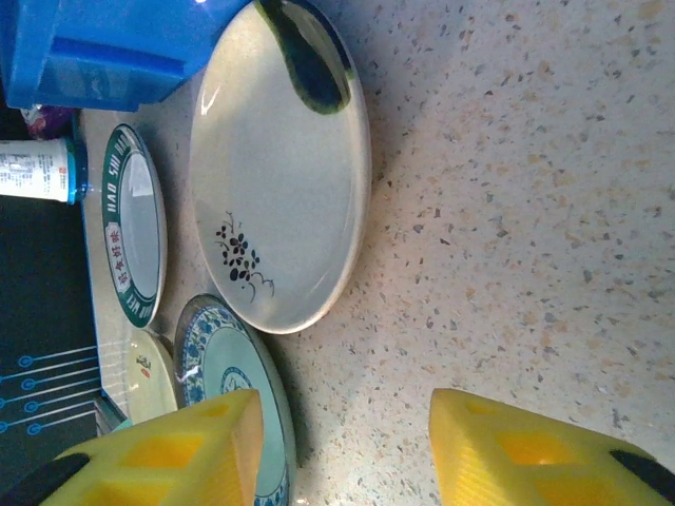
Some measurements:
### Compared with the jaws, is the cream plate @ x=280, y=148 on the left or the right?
Left.

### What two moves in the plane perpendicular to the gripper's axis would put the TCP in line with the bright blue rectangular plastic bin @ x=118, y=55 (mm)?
Left 123 millimetres, up 72 millimetres.

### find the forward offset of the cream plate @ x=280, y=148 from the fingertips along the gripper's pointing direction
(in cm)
About 14.3 centimetres.

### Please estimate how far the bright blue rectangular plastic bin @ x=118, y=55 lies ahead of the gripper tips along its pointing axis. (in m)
About 0.181 metres.

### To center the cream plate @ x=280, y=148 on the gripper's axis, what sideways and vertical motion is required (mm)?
Left 32 millimetres, up 29 millimetres.

